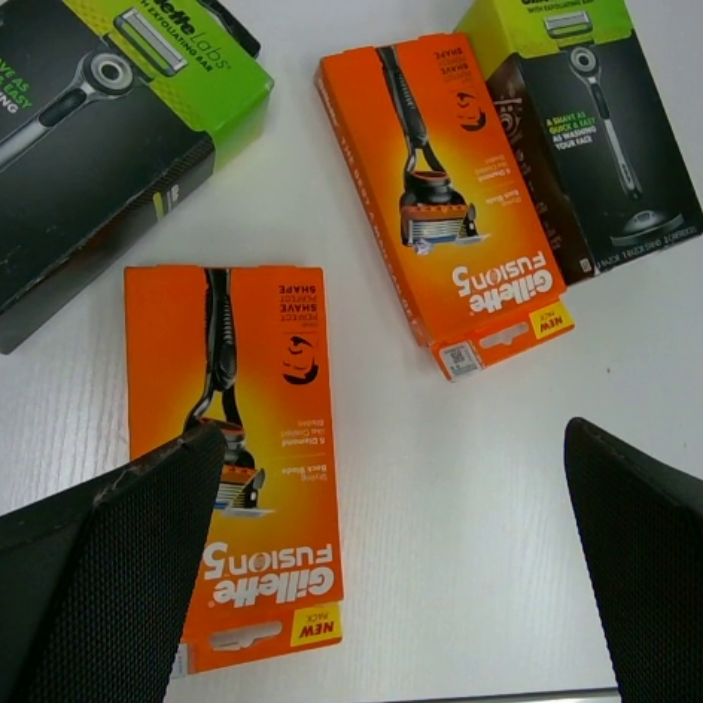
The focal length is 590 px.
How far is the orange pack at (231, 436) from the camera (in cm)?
29.5
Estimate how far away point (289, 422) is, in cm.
30.1
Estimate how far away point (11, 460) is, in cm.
27.9
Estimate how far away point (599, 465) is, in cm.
12.2
